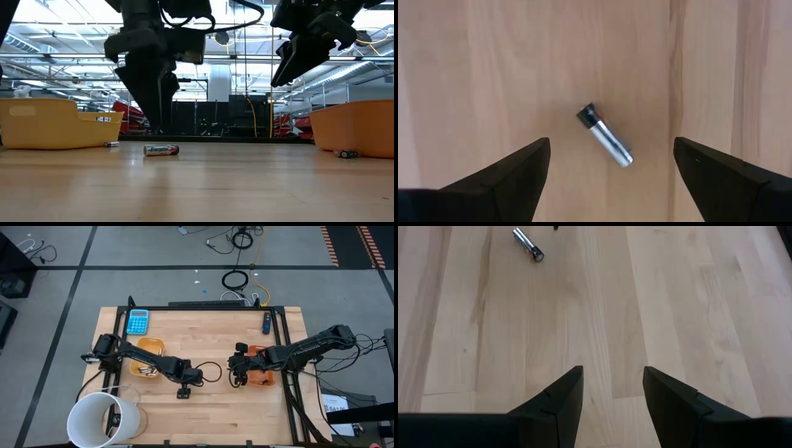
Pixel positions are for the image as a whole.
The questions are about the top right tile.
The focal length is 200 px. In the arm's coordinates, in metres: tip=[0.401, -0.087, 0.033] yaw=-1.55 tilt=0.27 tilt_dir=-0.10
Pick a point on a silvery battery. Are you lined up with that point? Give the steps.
Silvery battery: at (605, 135)
Spot straight below the gripper: (610, 138)
Offset right in the picture ≈ -0.004 m
Offset up in the picture ≈ 0.002 m
Picture right, in the arm's axes = (cos(yaw), sin(yaw)) = (cos(-1.55), sin(-1.55)) = (0.021, -1.000)
Picture up, in the arm's axes = (-sin(yaw), cos(yaw)) = (1.000, 0.021)
Move = offset right × picture right + offset up × picture up = -0.004 × (0.021, -1.000) + 0.002 × (1.000, 0.021) = (0.002, 0.004) m
Target = tip + move = (0.401, -0.087) + (0.002, 0.004) = (0.403, -0.083) m
Distance to move = √(0.002² + 0.004²) = 0.004 m
Lined up (within 0.02 m)? 0.004 < 0.02, so yes
